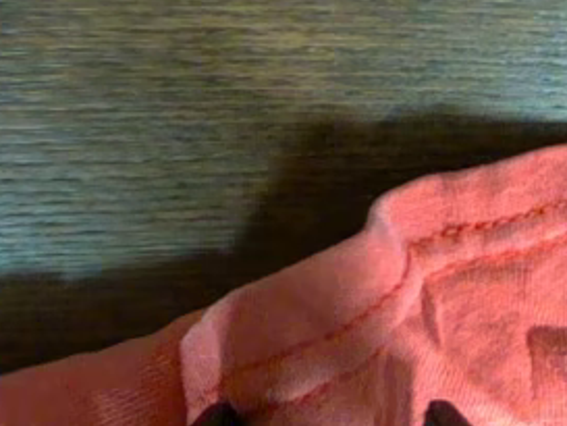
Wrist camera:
In this image, the depth of the point at 106,323 is roughly 11.6cm.
As the crow flies, the point at 401,111 to the point at 345,343 is 3.6cm.
distance from the point at 9,156 to the point at 507,298 is roughly 8.0cm
The distance from the camera to the point at 507,298 is 10.7cm.
The depth of the point at 9,156 is 10.3cm.
Along the camera's viewing axis, the point at 507,408 is 11.0cm out.
The vector from the point at 507,408 to the point at 106,323 has a length of 6.8cm.
The camera's distance to the point at 401,111 comes out to 10.3cm.
